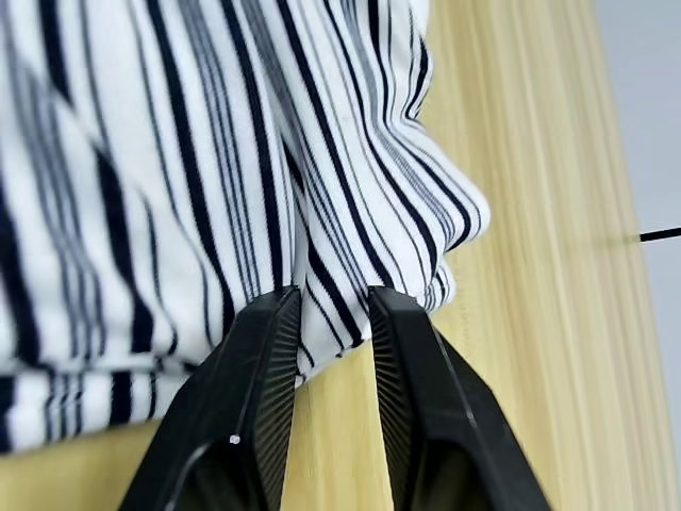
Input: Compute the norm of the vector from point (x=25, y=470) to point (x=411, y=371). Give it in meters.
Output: ~0.085 m
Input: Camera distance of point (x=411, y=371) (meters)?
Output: ~0.060 m
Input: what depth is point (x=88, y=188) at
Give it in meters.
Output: ~0.072 m
